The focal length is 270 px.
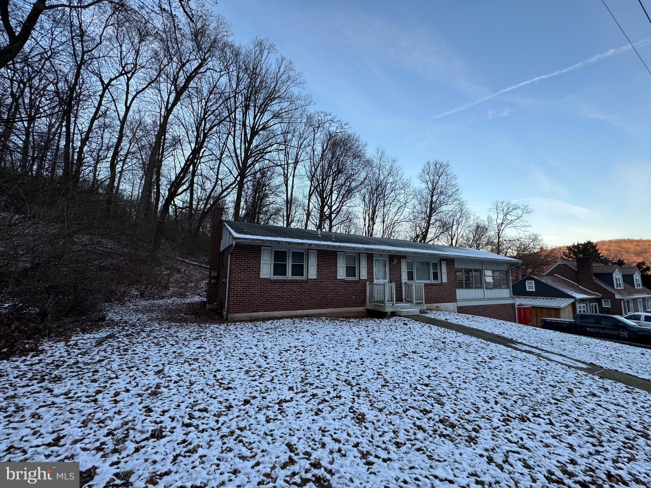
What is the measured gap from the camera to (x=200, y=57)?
56.5 feet

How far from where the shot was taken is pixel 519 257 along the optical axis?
39.5m

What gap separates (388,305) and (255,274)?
570 cm

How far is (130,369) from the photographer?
4.85 m

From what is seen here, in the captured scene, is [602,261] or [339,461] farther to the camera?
[602,261]

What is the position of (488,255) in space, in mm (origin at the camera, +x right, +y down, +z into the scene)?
(10298, 753, 16844)

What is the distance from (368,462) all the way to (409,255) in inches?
447

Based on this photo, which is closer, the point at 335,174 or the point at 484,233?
the point at 335,174

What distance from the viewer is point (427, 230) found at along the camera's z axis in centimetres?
3111

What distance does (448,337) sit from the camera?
859 cm

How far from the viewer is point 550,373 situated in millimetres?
6176

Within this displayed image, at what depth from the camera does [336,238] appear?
42.5 ft

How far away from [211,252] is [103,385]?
9103mm

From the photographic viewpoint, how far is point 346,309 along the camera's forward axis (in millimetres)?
11562

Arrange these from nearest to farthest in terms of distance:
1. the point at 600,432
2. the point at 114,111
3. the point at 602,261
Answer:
the point at 600,432 < the point at 114,111 < the point at 602,261

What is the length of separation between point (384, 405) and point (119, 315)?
9.69m

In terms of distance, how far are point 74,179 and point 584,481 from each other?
10.8 metres

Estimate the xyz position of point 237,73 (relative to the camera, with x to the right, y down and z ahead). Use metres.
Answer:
(-6.81, -13.29, 20.73)

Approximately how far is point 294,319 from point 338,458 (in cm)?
691

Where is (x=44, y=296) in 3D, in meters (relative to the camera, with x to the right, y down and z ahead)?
(-6.28, 1.17, 5.95)

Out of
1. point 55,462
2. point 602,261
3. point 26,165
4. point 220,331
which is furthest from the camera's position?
point 602,261

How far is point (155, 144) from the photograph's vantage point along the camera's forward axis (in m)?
18.4

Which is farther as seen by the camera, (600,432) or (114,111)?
(114,111)
